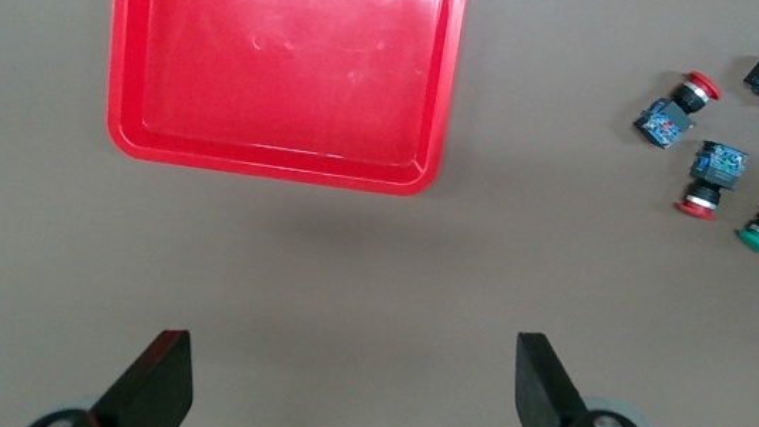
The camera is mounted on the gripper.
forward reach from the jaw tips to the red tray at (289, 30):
15.9 in.
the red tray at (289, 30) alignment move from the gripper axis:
3.6 in to the left, 5.2 in up.
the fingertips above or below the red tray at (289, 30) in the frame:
Below.
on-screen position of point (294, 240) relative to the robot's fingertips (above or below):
Above.
